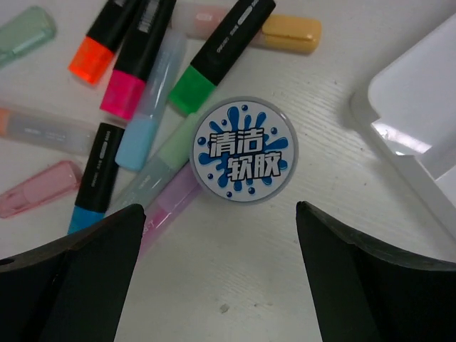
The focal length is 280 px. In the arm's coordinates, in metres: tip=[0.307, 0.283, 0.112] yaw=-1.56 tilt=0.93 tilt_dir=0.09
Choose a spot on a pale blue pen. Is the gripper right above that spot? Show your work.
Pale blue pen: pixel (141, 130)
Spot straight below the gripper: (223, 207)
Offset right in the picture: about -0.070 m
Offset up in the picture: about 0.057 m
Picture right, in the arm's axes = (cos(yaw), sin(yaw)) = (cos(-1.56), sin(-1.56)) = (0.011, -1.000)
Picture up, in the arm's axes = (-sin(yaw), cos(yaw)) = (1.000, 0.011)
Move = offset right * picture right + offset up * picture up = -0.070 * (0.011, -1.000) + 0.057 * (1.000, 0.011) = (0.056, 0.071) m
Goal = tip + move = (0.307, 0.283) + (0.056, 0.071) = (0.363, 0.354) m
Distance to move = sqrt(0.056^2 + 0.071^2) = 0.090 m
Lined up (within 0.02 m)? 0.090 >= 0.02, so no
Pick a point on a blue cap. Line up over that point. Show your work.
Blue cap: pixel (83, 219)
Spot straight below the gripper: (223, 207)
Offset right in the picture: about -0.122 m
Offset up in the picture: about -0.014 m
Picture right, in the arm's axes = (cos(yaw), sin(yaw)) = (cos(-1.56), sin(-1.56)) = (0.011, -1.000)
Picture up, in the arm's axes = (-sin(yaw), cos(yaw)) = (1.000, 0.011)
Move = offset right * picture right + offset up * picture up = -0.122 * (0.011, -1.000) + (-0.014) * (1.000, 0.011) = (-0.015, 0.122) m
Goal = tip + move = (0.307, 0.283) + (-0.015, 0.122) = (0.292, 0.405) m
Distance to move = sqrt((-0.015)^2 + 0.122^2) = 0.123 m
Lined up to begin with (within 0.02 m)? 0.123 >= 0.02, so no
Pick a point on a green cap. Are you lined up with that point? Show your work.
Green cap: pixel (194, 88)
Spot straight below the gripper: (223, 207)
Offset right in the picture: about -0.027 m
Offset up in the picture: about 0.087 m
Picture right, in the arm's axes = (cos(yaw), sin(yaw)) = (cos(-1.56), sin(-1.56)) = (0.011, -1.000)
Picture up, in the arm's axes = (-sin(yaw), cos(yaw)) = (1.000, 0.011)
Move = offset right * picture right + offset up * picture up = -0.027 * (0.011, -1.000) + 0.087 * (1.000, 0.011) = (0.087, 0.028) m
Goal = tip + move = (0.307, 0.283) + (0.087, 0.028) = (0.394, 0.311) m
Distance to move = sqrt(0.087^2 + 0.028^2) = 0.091 m
Lined up (within 0.02 m)? 0.091 >= 0.02, so no
